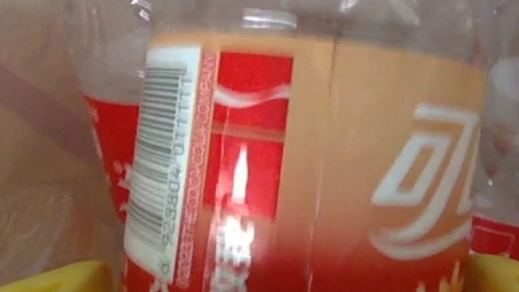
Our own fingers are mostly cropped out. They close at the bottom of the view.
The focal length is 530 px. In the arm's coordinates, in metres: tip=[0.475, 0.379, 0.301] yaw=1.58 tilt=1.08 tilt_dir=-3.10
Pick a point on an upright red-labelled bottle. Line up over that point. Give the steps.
Upright red-labelled bottle: pixel (307, 194)
Where the gripper would land: (287, 285)
Gap right in the picture ~ 0.005 m
Gap up in the picture ~ 0.004 m
Picture right, in the arm's axes = (cos(yaw), sin(yaw)) = (cos(1.58), sin(1.58)) = (-0.009, 1.000)
Picture up, in the arm's axes = (-sin(yaw), cos(yaw)) = (-1.000, -0.009)
Move = gap right * picture right + gap up * picture up = 0.005 * (-0.009, 1.000) + 0.004 * (-1.000, -0.009) = (-0.004, 0.005) m
New position = tip + move = (0.475, 0.379) + (-0.004, 0.005) = (0.471, 0.384) m
Distance to move = sqrt((-0.004)**2 + 0.005**2) = 0.006 m
Lined up before moving (within 0.02 m)? 0.006 < 0.02, so yes
